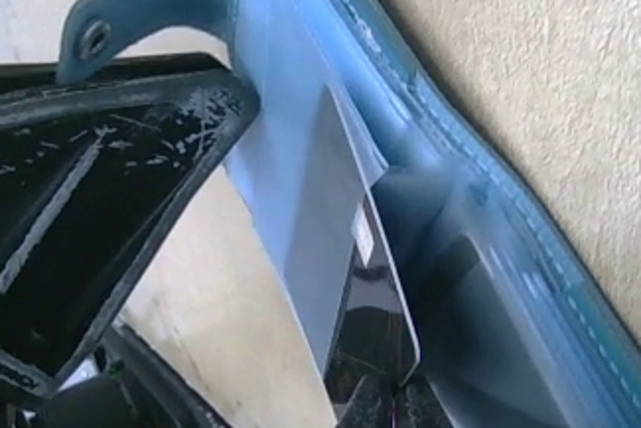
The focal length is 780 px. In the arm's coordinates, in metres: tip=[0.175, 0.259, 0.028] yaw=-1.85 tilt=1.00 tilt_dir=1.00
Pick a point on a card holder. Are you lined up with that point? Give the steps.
Card holder: pixel (547, 316)
Spot straight below the gripper: (439, 370)
Error right in the picture ≈ 0.025 m
Error up in the picture ≈ 0.029 m
Picture right, in the arm's axes = (cos(yaw), sin(yaw)) = (cos(-1.85), sin(-1.85)) = (-0.276, -0.961)
Picture up, in the arm's axes = (-sin(yaw), cos(yaw)) = (0.961, -0.276)
Move = error right × picture right + error up × picture up = 0.025 × (-0.276, -0.961) + 0.029 × (0.961, -0.276) = (0.021, -0.032) m
Target = tip + move = (0.175, 0.259) + (0.021, -0.032) = (0.196, 0.227) m
Length of the move = √(0.021² + (-0.032)²) = 0.038 m
Lined up (within 0.02 m)? 0.038 ≥ 0.02, so no
